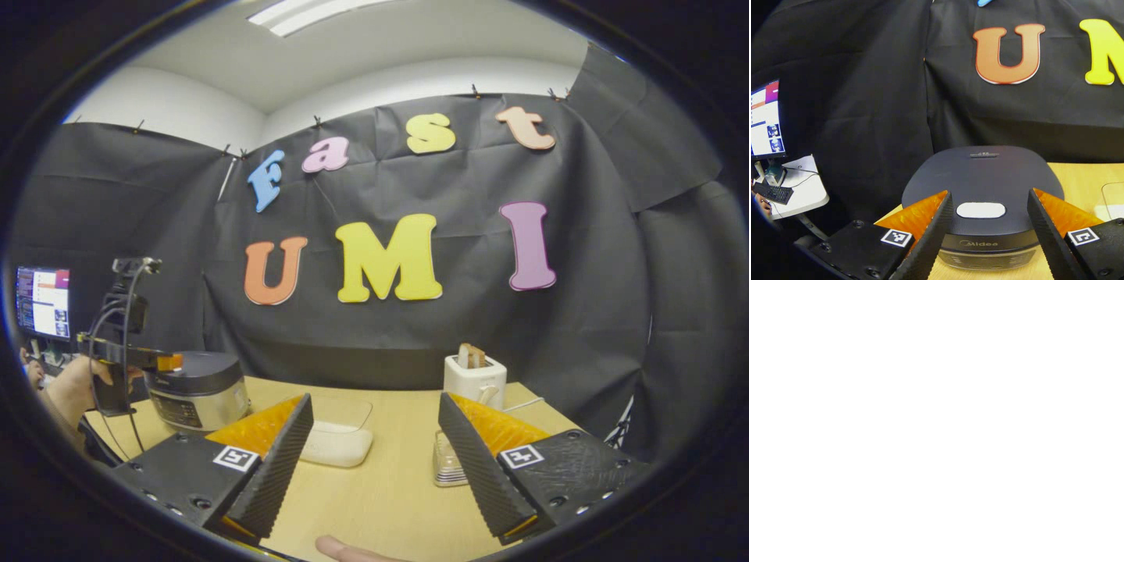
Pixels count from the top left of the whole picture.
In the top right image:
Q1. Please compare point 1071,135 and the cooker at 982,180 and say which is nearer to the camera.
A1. the cooker at 982,180

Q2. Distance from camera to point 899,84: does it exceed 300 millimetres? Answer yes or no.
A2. yes

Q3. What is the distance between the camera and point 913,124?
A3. approx. 81.5 centimetres

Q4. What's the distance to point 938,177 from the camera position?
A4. approx. 24.3 centimetres

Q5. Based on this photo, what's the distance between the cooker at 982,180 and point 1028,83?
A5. approx. 46.8 centimetres

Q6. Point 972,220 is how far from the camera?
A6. approx. 15.2 centimetres

